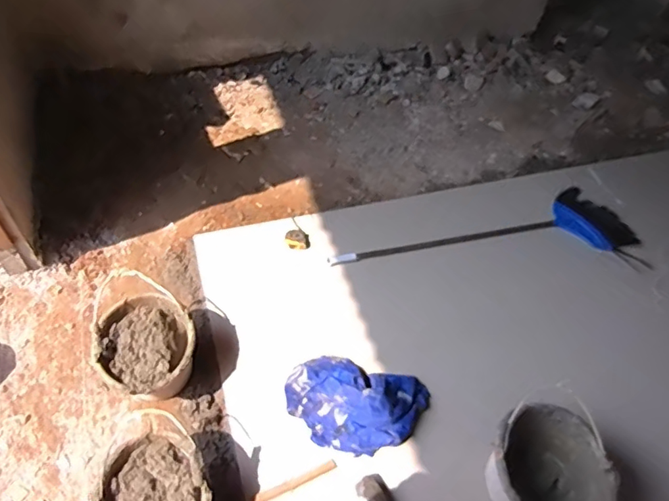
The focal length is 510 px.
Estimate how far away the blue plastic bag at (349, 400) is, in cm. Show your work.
Edges: (284, 385), (419, 420)
Actual size ≈ 38.2 cm
Size in pixels = √((419 - 284)² + (420 - 385)²) = 139 px
Distance = focal length · actual size / size in pixels = 510 · 38.2 / 139 = 140.2 cm
